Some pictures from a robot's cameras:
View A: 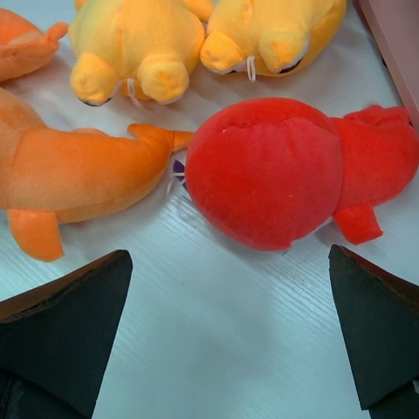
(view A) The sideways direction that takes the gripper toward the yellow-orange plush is left.
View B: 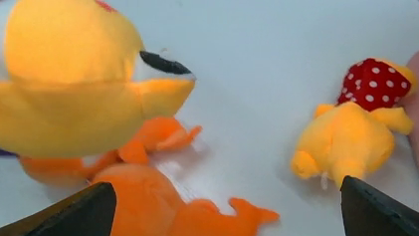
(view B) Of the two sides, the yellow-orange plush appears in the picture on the left.
